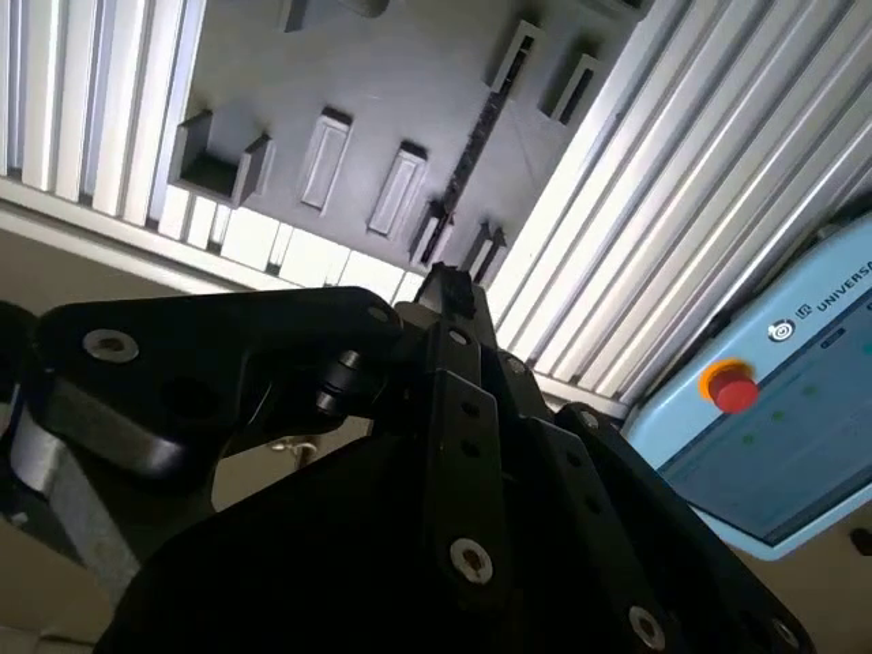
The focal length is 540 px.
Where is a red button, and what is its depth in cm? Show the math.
Pixel: (733, 391)
Opposite edges: (723, 371), (743, 410)
Size in pixels = sqrt((743 - 723)**2 + (410 - 371)**2) = 44 px
True size ~ 3.0 cm
Depth = focal length * true size / size in pixels = 540 * 3.0 / 44 = 36.8 cm
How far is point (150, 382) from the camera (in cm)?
6.9
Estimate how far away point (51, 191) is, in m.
0.33
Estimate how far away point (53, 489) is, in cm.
6.7
